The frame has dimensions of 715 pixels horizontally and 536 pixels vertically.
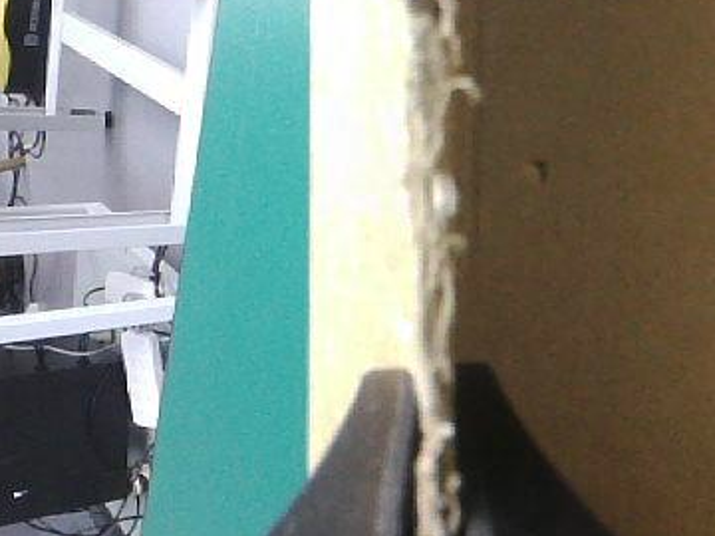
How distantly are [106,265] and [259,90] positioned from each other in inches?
101.05

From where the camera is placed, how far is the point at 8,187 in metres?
3.91

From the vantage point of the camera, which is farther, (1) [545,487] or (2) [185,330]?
(2) [185,330]

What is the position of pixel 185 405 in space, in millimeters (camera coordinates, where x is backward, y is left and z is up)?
(-657, 110, -88)

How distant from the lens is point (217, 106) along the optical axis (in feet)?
1.90

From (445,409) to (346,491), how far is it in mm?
18

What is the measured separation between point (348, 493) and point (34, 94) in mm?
3547

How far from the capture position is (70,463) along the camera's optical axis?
2626 mm

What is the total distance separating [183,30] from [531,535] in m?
2.75

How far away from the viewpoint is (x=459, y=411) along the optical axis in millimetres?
103

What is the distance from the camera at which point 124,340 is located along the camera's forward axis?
2657 millimetres

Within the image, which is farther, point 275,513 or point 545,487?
point 275,513

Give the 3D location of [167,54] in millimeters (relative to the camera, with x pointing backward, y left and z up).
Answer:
(-2807, 541, 612)

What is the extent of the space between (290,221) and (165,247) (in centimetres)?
231.6

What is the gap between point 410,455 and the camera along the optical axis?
0.314ft

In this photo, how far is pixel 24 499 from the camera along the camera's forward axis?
101.53 inches

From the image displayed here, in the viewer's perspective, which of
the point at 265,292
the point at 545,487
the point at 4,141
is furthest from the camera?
the point at 4,141

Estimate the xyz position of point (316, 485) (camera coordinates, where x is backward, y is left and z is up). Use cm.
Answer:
(-9.1, 0.4, -1.9)

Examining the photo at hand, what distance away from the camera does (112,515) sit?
9.520 feet

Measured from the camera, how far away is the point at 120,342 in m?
2.71

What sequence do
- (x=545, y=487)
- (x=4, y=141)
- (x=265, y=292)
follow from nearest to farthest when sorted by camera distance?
(x=545, y=487) < (x=265, y=292) < (x=4, y=141)

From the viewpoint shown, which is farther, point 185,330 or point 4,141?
point 4,141
